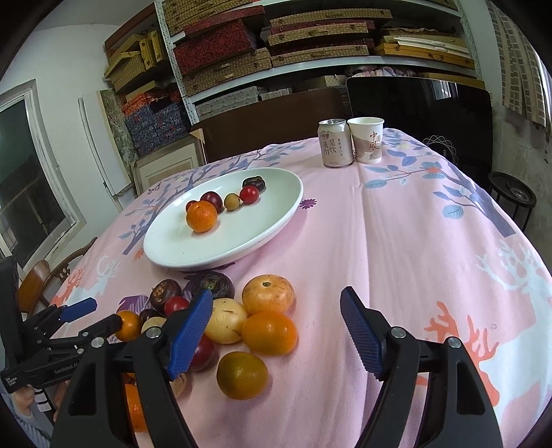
How much is the width of the orange at 202,213? -> 1.8 in
Which has more distance from the camera: the orange at 202,213 or the drink can at 334,134? -> the drink can
For this image, determine the depth of the white plate. -> 11.6 in
